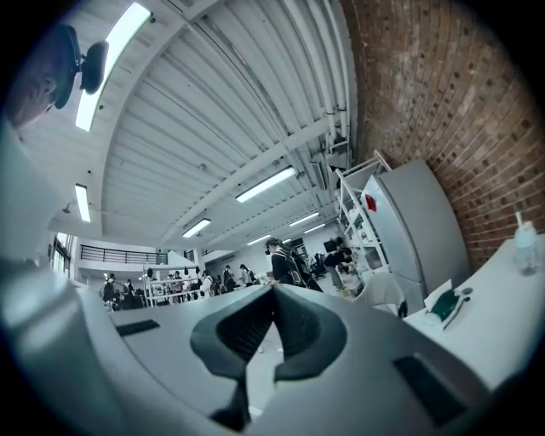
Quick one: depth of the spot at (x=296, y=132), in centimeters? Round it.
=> about 185cm
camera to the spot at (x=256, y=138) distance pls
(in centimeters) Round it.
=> about 182cm
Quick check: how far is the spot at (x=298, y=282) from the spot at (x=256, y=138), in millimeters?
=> about 2161mm
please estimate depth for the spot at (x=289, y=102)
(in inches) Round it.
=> about 55in
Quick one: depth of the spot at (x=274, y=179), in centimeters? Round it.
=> about 223cm
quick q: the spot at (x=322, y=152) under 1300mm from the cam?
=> no
